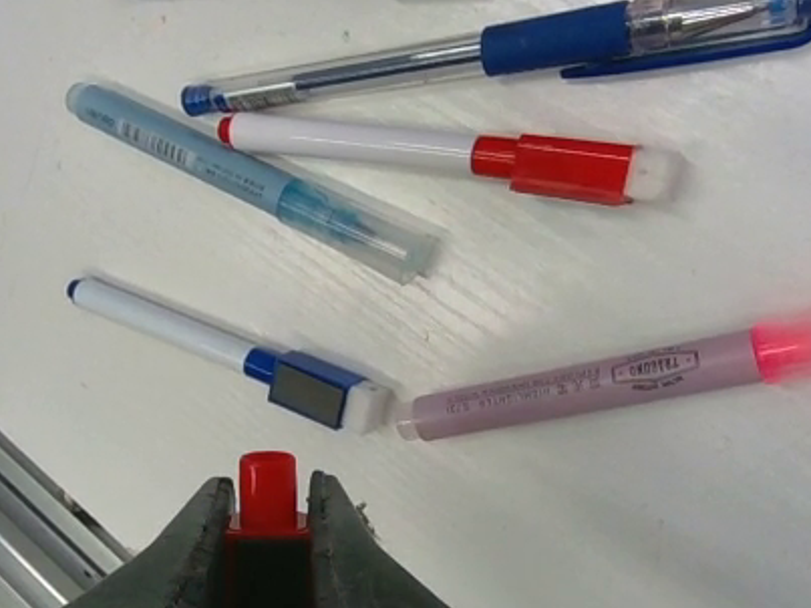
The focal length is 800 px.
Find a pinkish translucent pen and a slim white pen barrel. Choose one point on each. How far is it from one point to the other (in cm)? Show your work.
Pinkish translucent pen: pixel (801, 347), depth ≈ 15.1 cm
Slim white pen barrel: pixel (93, 294), depth ≈ 24.5 cm
Offset across the image ≈ 16.1 cm
Depth offset = 24.5 - 15.1 = 9.4 cm
Distance = √(offset across the image² + depth offset²) = √(16.1² + 9.4²) = 18.6 cm
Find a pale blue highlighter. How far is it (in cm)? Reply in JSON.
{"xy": [393, 250], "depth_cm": 18.7}
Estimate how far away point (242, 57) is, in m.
0.207
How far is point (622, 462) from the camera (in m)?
0.178
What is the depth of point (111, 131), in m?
0.225
